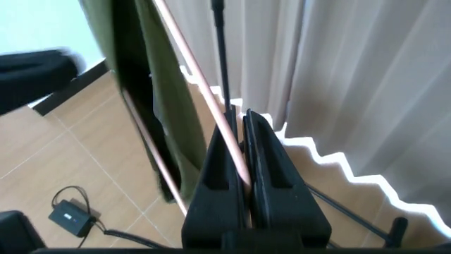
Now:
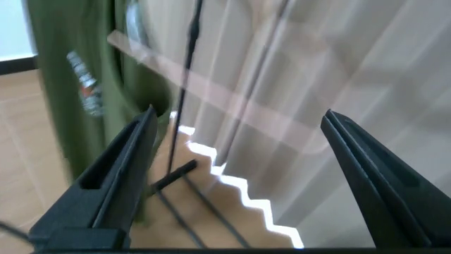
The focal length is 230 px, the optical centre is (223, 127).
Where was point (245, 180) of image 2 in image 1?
[311, 138]
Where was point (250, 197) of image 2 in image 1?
[321, 155]
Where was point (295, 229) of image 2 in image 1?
[381, 176]
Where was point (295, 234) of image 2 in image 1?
[382, 181]
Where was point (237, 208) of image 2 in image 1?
[311, 167]
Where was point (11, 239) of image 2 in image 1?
[125, 240]
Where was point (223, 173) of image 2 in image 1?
[285, 136]
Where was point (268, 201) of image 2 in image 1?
[341, 153]
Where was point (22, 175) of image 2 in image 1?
[111, 186]
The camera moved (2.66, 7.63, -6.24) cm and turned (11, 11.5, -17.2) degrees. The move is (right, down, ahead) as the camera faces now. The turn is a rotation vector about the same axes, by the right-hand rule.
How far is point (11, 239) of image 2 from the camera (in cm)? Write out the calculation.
Match in image 1: (125, 240)
Lens distortion: small
Without the rotation = (125, 240) rotated by (-11, -11.5, 17.2) degrees = (1, 269)
Disparity in y = 269 - 239 = 30 px
Pixels from centre = 269 - 127 = 142 px
Depth = (focal length * move down - pixels from centre * move ahead) / disparity = (230 * 7.63 - 142 * (-6.24)) / 30 = (1754.9 - (-886.08)) / 30 = 2640.98 / 30 = 88.0 cm
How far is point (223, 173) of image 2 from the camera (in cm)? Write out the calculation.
Match in image 1: (285, 136)
Lens distortion: small
Without the rotation = (285, 136) rotated by (-11, -11.5, 17.2) degrees = (227, 191)
Disparity in y = 191 - 173 = 18 px
Pixels from centre = 191 - 127 = 64 px
Depth = (focal length * move down - pixels from centre * move ahead) / disparity = (230 * 7.63 - 64 * (-6.24)) / 18 = (1754.9 - (-399.36)) / 18 = 2154.26 / 18 = 119.7 cm
